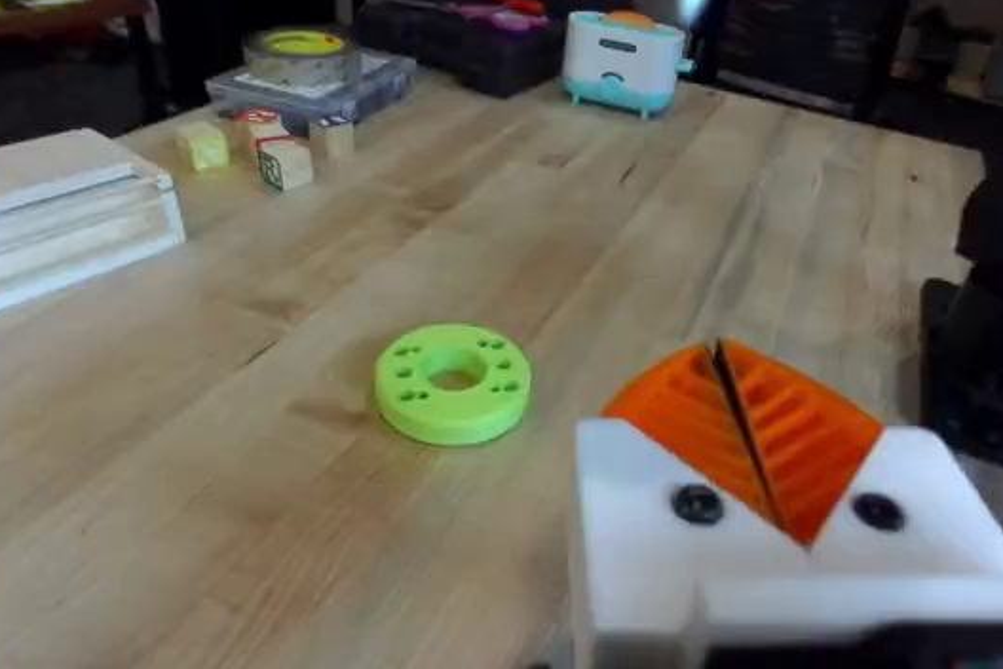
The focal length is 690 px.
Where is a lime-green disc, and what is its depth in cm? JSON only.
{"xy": [453, 371], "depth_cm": 41.2}
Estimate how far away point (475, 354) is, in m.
0.407
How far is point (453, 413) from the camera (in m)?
0.364
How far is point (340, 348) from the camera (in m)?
0.427
